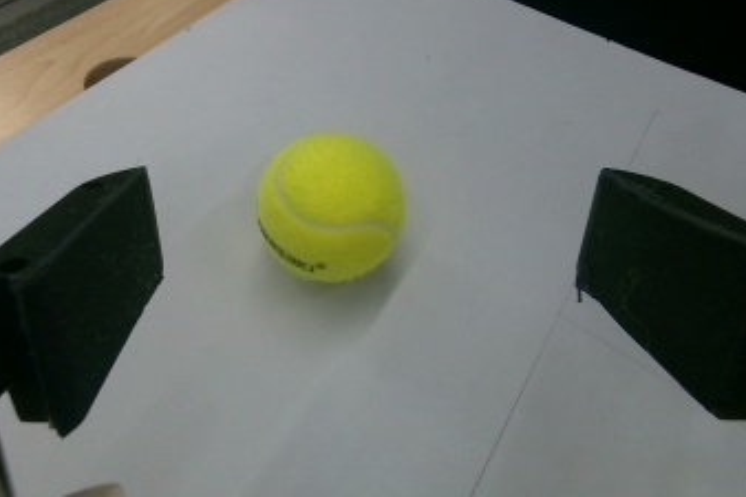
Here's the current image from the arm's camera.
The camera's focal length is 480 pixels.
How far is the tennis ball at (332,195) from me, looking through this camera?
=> About 18.8 centimeters
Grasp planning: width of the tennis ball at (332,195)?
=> About 6.2 centimeters
